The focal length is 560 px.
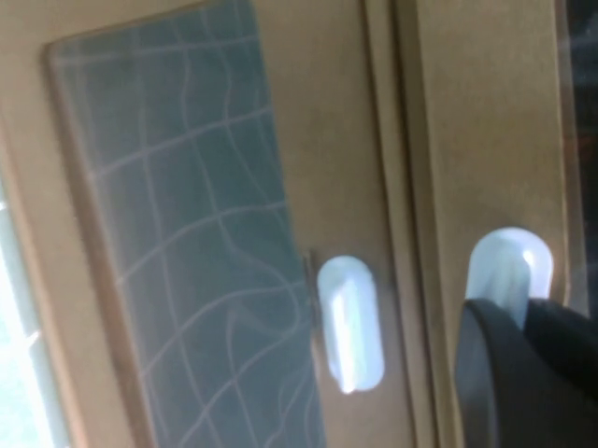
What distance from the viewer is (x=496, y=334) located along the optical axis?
0.092m

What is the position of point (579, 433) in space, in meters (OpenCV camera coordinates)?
(0.026, 0.018, 0.051)

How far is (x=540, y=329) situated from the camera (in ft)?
0.323

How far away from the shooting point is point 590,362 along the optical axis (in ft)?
0.280

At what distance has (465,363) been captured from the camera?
114mm

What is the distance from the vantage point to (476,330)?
0.104 metres

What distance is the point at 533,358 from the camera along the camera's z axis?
0.080 m

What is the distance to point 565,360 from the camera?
8.4cm

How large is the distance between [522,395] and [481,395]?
3.7 centimetres

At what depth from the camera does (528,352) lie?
0.083 m

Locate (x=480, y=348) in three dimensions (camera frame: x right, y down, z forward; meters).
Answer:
(0.033, 0.021, 0.100)

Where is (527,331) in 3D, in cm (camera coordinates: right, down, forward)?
(3.8, 1.6, 9.2)

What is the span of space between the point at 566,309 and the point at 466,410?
2.7 cm

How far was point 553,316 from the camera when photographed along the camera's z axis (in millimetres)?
100

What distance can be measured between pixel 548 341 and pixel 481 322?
1.5 cm
